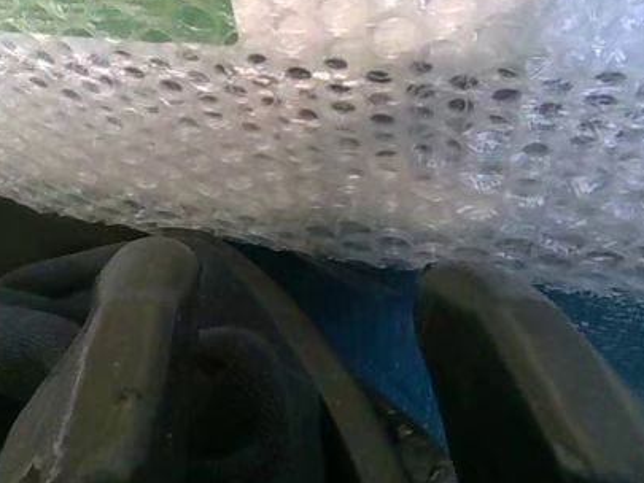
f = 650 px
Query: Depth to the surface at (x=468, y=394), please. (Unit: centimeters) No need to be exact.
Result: 8 centimeters
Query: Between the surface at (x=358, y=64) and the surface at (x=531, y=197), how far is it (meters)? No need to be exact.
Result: 0.05 meters
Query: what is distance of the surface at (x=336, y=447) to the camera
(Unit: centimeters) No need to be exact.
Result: 10 centimeters
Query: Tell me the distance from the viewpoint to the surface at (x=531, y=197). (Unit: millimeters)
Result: 137 millimeters
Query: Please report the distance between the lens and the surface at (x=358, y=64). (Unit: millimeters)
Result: 119 millimeters
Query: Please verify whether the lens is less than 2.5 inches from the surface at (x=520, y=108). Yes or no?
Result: No
